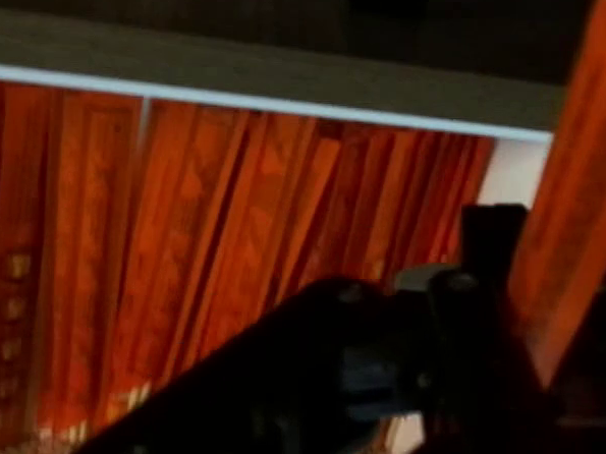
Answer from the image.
Tell me which of point 216,155 and point 545,202 is more distant from the lens.
point 216,155
What's the 3D distance point 150,170 to point 344,171? Answer in centimetres. Digits only.
9.5
Compare the depth of point 551,331 and point 150,170; which is closer to the camera?
point 551,331
Point 545,202 is how far from point 551,331? Answer in centimetres. Digits only.
2.1
From this vantage point, how far off is point 344,171? Answer in centimetres. Digits only.
35.7
How far is it from point 138,76 over to point 216,155? Answer in centimetres. Digits only.
11.3
